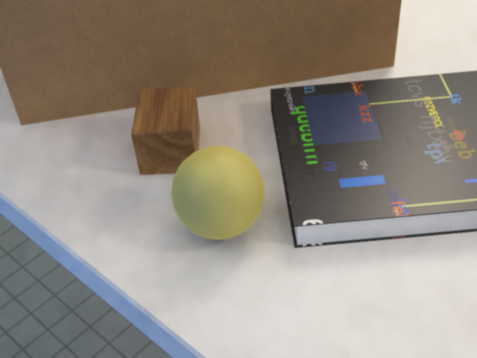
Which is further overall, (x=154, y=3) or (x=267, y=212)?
(x=154, y=3)

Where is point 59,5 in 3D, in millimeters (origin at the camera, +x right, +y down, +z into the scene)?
(-123, -119, 456)

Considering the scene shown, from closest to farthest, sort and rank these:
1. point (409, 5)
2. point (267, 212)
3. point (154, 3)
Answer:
1. point (267, 212)
2. point (154, 3)
3. point (409, 5)

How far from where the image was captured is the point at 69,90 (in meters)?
0.502

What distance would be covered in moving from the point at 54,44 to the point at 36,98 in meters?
0.049

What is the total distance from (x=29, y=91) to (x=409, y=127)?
0.277 meters

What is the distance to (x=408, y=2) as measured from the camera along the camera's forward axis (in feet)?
2.023

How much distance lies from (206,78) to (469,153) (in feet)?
0.670

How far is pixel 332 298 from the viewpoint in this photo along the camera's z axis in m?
0.378

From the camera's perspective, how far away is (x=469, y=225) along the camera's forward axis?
1.332 ft

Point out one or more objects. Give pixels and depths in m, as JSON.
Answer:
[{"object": "ball", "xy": [218, 192], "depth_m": 0.377}]

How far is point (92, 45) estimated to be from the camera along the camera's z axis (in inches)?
18.93

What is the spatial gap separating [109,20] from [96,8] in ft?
0.042

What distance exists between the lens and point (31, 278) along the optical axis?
55.13 inches

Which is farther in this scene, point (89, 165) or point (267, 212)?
point (89, 165)

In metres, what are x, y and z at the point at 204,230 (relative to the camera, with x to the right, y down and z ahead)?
(-0.020, 0.030, 0.388)

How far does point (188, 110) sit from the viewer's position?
452 mm

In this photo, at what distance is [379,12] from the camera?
1.660 feet
